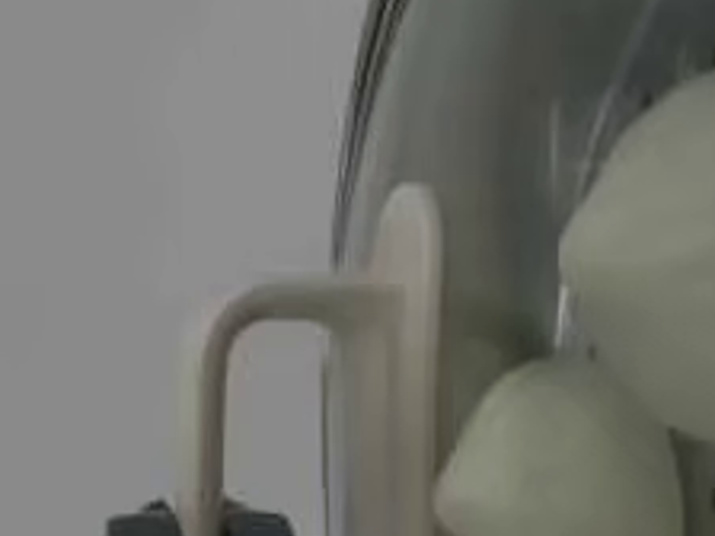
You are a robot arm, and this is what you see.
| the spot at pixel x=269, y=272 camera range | 51cm. |
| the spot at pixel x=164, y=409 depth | 50cm. |
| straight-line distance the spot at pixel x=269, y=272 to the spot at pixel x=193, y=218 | 5cm. |
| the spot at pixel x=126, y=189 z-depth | 49cm. |
